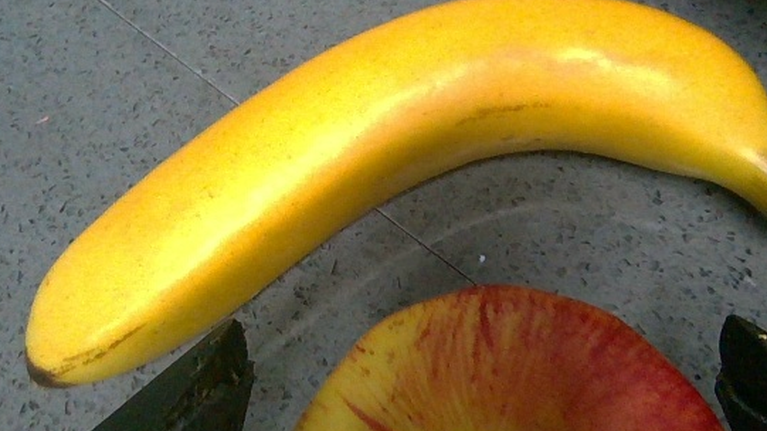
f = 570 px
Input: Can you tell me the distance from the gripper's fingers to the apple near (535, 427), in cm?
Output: 2.9 cm
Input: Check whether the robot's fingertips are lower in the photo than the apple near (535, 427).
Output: no
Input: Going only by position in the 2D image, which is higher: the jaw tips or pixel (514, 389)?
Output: the jaw tips
